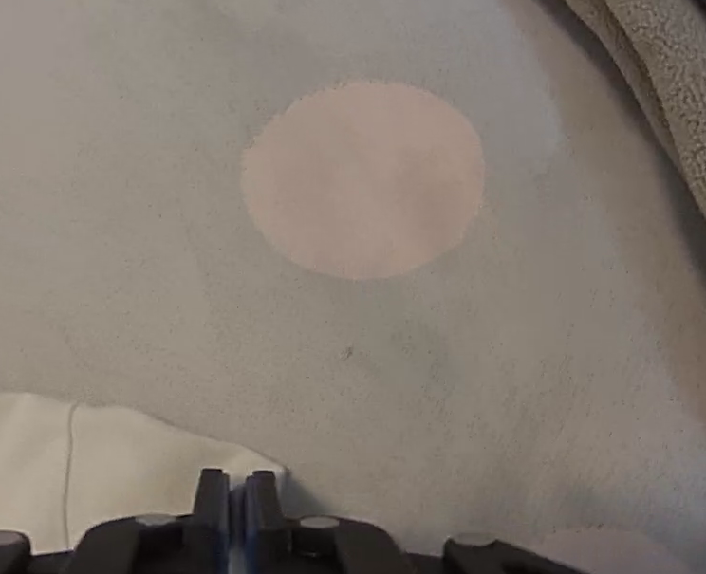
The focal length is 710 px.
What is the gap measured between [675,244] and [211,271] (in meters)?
0.14

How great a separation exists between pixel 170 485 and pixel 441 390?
0.07 m

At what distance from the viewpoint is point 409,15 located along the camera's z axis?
235mm

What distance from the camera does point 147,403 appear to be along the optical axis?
7.12 inches

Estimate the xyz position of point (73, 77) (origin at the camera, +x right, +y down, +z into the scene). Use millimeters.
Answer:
(-98, -77, 234)

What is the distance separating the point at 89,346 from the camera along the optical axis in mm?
188

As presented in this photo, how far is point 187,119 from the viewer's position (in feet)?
0.72

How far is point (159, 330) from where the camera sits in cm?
18.9

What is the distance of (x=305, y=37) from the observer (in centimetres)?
23.2

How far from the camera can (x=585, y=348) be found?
0.18 m

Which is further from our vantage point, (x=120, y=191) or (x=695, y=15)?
(x=120, y=191)

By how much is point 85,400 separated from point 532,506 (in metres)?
0.12

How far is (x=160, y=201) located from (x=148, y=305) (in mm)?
34

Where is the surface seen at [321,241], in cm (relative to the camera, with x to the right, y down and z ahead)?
(-0.9, -1.3, 20.0)

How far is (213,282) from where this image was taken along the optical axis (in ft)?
0.64

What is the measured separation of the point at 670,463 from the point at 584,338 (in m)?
0.04

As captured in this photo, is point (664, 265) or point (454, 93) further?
point (454, 93)

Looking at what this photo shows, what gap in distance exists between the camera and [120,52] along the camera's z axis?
237 mm

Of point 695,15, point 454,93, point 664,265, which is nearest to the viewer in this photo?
point 695,15

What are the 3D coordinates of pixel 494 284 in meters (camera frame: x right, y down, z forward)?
(0.039, -0.001, 0.194)

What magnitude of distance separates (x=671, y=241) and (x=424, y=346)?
8.2 centimetres

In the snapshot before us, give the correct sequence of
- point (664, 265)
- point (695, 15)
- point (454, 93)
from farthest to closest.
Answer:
point (454, 93) → point (664, 265) → point (695, 15)

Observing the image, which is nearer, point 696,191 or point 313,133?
point 696,191
